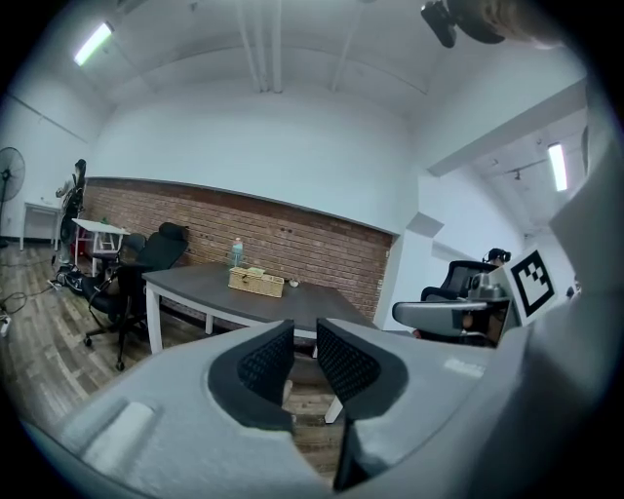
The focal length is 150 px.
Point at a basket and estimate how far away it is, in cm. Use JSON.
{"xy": [246, 280], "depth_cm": 77.7}
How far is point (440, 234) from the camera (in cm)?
141.6
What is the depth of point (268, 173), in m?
1.233
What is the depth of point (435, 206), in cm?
121.3
